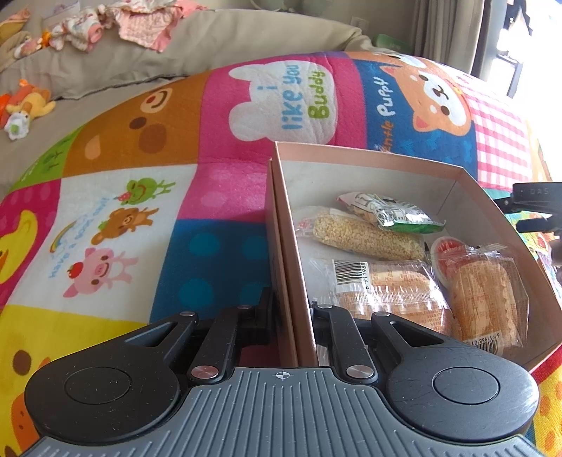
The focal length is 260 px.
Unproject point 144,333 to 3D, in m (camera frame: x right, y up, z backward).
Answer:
(-0.045, -0.033, -0.073)

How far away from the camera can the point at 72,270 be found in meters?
0.171

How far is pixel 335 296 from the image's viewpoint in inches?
5.07

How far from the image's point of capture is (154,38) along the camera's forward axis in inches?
26.12

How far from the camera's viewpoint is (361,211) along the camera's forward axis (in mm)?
196

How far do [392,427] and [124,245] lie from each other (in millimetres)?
218

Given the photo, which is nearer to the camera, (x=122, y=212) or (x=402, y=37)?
(x=122, y=212)

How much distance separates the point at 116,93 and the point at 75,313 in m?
0.904

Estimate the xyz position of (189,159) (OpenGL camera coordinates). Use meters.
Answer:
(-0.105, 0.083, -0.278)

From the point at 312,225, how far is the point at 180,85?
0.261 meters

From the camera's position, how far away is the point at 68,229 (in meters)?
0.224

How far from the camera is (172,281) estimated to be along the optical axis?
0.170 metres

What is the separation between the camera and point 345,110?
0.289 m

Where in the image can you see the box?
[281,225]

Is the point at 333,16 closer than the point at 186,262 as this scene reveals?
No

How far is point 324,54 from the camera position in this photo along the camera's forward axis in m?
0.329

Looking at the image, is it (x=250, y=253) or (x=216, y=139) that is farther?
(x=216, y=139)

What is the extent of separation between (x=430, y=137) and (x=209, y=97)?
293 millimetres
